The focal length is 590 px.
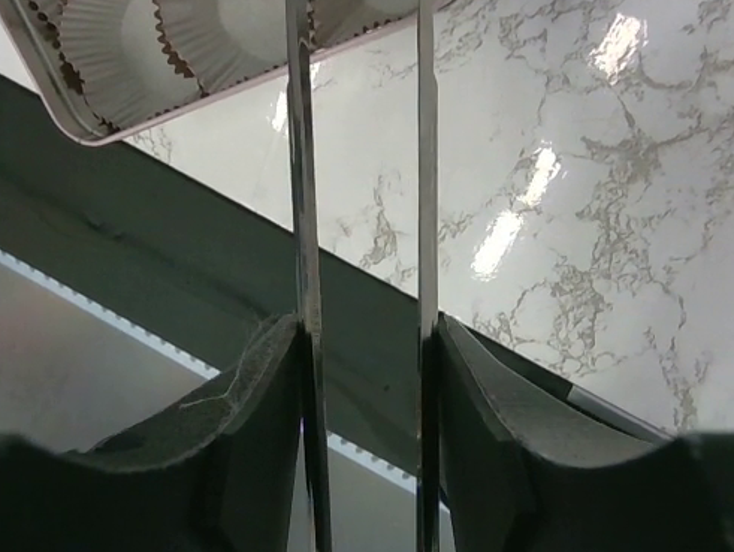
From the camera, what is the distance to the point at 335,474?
1.272ft

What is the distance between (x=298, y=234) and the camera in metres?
0.303

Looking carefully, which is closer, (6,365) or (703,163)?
(703,163)

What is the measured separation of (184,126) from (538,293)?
0.197 meters

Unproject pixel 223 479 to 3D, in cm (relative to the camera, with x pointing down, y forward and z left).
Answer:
(2.4, 7.0, 1.7)

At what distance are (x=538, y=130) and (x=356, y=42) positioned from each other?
9.3 cm

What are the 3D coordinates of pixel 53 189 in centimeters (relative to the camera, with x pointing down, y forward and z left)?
(-5.1, 33.9, 18.3)

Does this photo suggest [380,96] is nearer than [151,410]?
Yes

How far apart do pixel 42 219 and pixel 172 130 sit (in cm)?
11.5

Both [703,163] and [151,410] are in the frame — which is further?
[151,410]

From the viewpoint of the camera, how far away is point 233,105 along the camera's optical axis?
0.284 metres

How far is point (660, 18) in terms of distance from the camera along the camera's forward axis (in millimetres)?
214

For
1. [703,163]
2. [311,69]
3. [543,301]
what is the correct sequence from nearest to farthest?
1. [703,163]
2. [311,69]
3. [543,301]

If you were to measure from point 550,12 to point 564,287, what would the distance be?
0.125 meters

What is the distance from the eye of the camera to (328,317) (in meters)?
0.328

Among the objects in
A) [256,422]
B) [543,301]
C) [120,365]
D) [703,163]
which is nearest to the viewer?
[256,422]

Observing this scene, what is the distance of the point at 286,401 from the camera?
11.3 cm

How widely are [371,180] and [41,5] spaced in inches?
6.44

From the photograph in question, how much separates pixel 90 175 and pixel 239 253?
0.096m

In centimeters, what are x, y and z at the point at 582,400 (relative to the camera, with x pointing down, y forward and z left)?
(6.5, 30.9, -11.3)

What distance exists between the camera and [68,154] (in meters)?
0.325

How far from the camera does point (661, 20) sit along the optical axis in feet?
0.703

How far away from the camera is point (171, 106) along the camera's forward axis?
262 millimetres
